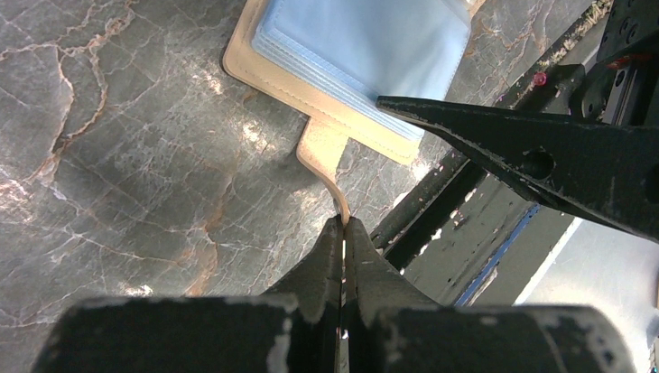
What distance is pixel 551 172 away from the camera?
97mm

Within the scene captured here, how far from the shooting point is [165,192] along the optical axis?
14.0 cm

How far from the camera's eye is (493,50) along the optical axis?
0.702ft

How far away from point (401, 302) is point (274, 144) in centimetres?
9.7

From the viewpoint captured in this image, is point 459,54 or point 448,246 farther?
point 448,246

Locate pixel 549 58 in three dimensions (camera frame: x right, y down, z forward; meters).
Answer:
(0.161, -0.094, 0.275)

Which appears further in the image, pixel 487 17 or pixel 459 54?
pixel 487 17

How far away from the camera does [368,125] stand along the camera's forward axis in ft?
0.562

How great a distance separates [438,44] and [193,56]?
10.6 centimetres

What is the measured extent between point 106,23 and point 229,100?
0.141 ft

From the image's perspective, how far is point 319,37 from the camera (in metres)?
0.145

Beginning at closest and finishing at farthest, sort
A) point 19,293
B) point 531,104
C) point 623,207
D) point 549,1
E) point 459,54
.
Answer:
point 623,207, point 19,293, point 459,54, point 549,1, point 531,104

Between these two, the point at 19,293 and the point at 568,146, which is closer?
the point at 568,146

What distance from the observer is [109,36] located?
120 millimetres

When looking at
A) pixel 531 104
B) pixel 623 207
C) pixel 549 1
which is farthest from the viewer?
pixel 531 104

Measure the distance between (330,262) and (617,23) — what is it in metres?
0.135

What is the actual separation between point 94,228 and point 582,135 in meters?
0.146

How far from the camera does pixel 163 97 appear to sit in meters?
0.133

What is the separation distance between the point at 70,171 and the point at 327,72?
9.2 cm

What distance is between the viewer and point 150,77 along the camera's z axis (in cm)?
12.9

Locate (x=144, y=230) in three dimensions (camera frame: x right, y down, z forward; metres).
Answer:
(-0.064, 0.015, 0.140)

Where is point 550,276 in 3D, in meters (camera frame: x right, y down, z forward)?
(0.183, 0.075, 0.315)

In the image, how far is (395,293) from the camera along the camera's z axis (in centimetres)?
8.1
